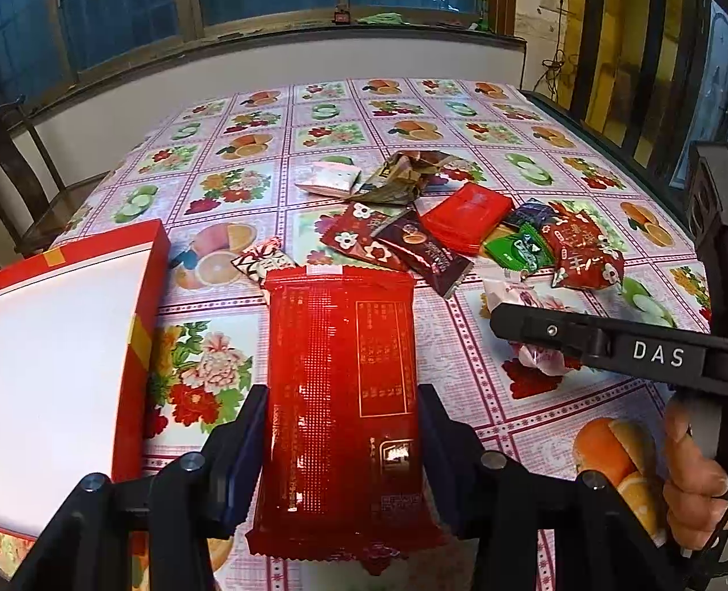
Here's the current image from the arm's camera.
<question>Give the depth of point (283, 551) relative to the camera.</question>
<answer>Point (283, 551) sits about 0.086 meters away.</answer>
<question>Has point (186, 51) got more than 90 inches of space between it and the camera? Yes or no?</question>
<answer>no</answer>
